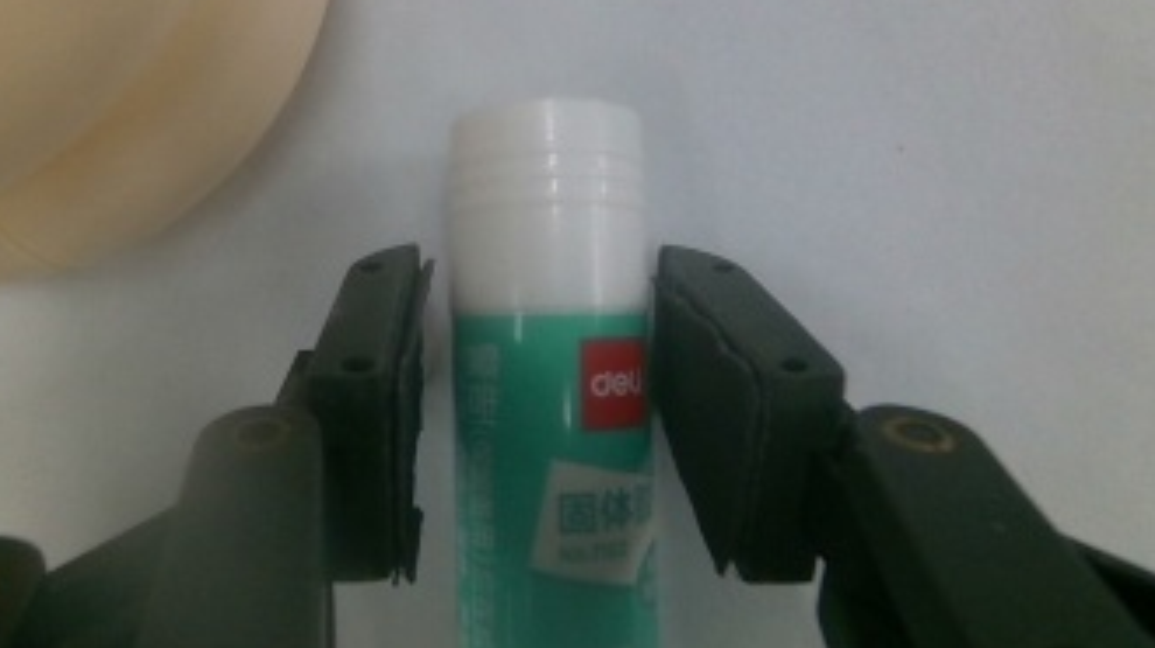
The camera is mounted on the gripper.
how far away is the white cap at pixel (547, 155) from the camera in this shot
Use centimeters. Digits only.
7.6
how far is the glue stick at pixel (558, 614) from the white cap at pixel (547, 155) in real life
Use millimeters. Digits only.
44
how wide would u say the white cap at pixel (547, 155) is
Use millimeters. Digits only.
20
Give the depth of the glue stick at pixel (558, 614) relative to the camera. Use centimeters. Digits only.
7.2
